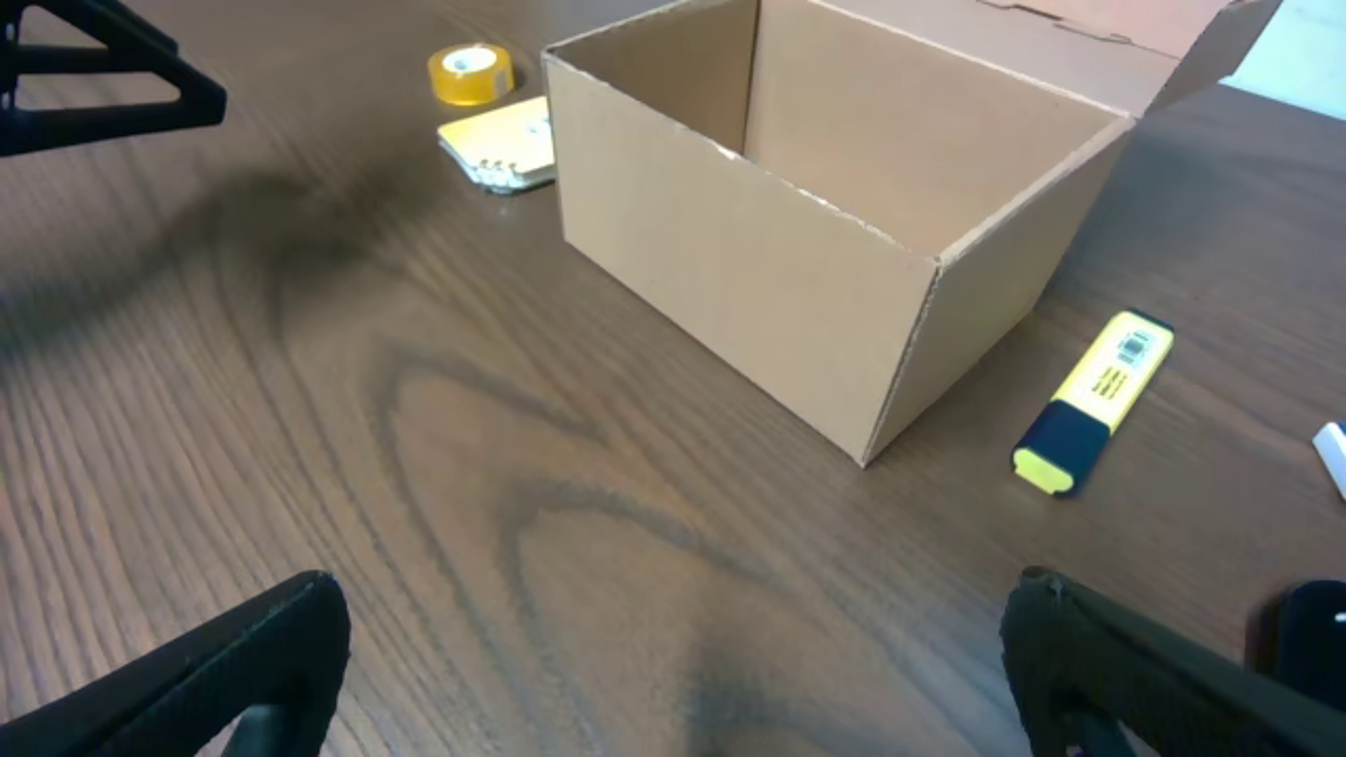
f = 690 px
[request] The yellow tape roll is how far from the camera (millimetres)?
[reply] 452
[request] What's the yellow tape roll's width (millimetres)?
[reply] 54
